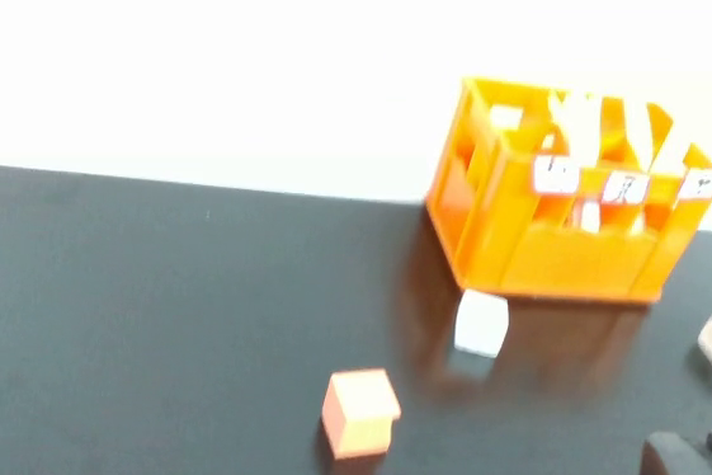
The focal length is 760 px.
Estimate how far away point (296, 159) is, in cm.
68.4
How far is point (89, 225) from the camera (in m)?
0.600
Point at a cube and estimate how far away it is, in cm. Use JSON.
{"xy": [362, 408], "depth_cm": 47.3}
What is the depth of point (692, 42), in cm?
68.9
